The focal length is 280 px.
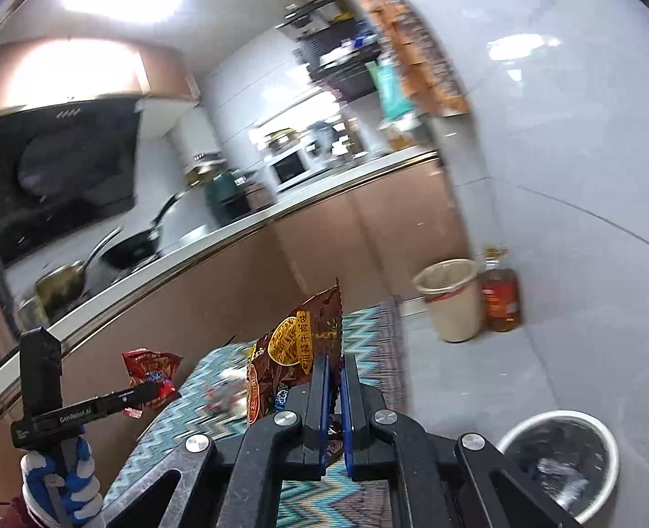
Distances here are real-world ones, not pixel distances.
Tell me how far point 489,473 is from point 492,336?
1161mm

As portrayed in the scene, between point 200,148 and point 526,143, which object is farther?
point 200,148

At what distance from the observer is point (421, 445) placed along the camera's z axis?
5.9 cm

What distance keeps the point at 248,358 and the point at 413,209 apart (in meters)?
0.964

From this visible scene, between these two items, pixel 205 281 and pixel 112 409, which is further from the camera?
pixel 205 281

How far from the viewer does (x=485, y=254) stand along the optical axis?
965mm

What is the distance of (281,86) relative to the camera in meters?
1.755

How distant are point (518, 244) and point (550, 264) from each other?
29.3 centimetres

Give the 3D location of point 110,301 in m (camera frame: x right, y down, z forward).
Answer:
(-0.593, 0.088, 0.615)

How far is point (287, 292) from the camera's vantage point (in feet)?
4.680

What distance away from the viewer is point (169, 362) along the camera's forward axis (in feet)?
0.816

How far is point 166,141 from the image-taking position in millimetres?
1610

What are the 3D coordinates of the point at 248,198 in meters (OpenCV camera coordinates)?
(-0.467, -0.409, 1.678)

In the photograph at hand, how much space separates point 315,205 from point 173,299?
819 millimetres

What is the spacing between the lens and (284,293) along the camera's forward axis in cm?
139.6

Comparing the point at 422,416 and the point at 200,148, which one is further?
the point at 200,148

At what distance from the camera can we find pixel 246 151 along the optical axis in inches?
78.08

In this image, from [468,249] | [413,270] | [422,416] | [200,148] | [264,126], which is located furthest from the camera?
[264,126]

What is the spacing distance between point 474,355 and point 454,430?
0.353 m

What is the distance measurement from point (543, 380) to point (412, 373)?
52.4 centimetres

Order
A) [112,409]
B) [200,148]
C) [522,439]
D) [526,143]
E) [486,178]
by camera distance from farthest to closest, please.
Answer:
1. [200,148]
2. [486,178]
3. [526,143]
4. [522,439]
5. [112,409]

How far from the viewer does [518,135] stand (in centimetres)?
47.0

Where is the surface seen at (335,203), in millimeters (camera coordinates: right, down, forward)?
(54, -290, 1348)
